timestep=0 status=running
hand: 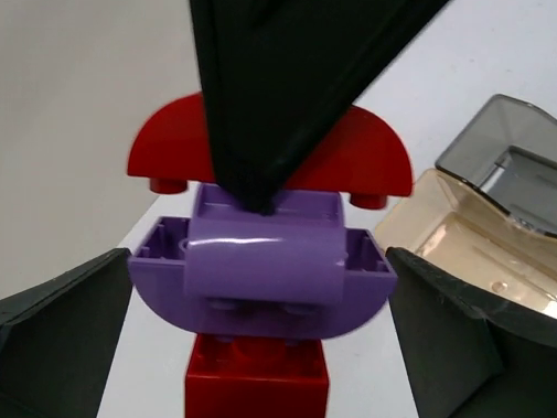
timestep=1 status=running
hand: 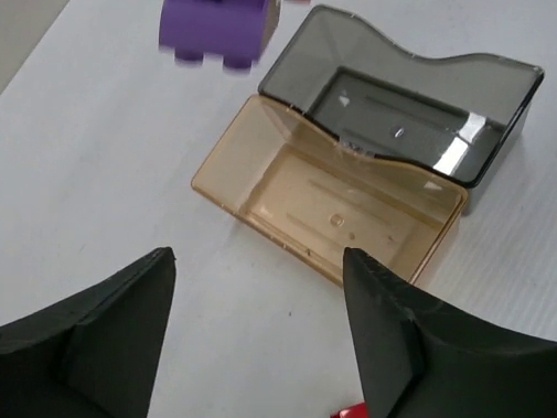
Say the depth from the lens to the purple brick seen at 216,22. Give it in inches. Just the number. 4.9
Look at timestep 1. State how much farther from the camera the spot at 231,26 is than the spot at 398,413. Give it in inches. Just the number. 1.6
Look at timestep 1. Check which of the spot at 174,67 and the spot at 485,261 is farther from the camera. spot at 174,67
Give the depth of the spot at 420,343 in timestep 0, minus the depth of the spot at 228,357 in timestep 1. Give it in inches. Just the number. -7.6
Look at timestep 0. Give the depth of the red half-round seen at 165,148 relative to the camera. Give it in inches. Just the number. 3.7
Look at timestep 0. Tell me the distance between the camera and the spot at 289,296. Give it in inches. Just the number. 3.4
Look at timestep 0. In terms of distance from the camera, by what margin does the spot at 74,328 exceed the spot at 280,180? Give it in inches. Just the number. 0.8
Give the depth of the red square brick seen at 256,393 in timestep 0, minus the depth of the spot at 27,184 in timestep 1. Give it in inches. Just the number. -14.1
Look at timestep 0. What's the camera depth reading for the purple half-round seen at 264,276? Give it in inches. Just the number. 3.3
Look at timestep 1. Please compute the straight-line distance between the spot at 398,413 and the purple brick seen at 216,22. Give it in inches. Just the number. 4.4
